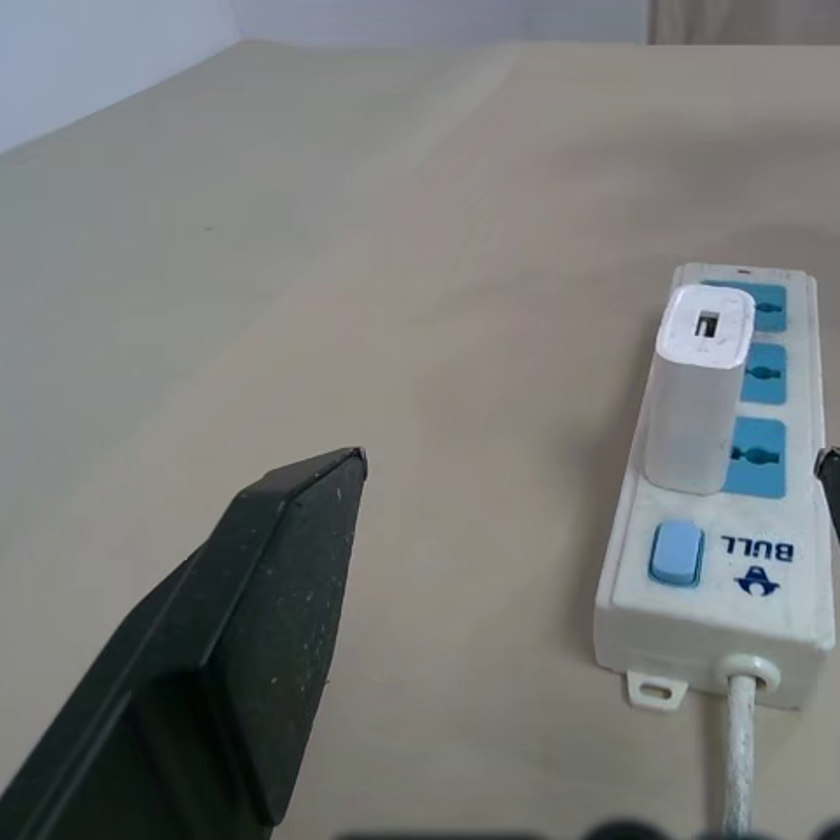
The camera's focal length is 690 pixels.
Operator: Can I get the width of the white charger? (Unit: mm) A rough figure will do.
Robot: 22 mm.
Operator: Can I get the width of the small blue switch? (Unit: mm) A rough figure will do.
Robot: 12 mm.
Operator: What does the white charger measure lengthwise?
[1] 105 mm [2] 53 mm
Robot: [2] 53 mm
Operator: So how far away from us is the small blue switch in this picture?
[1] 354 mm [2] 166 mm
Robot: [2] 166 mm
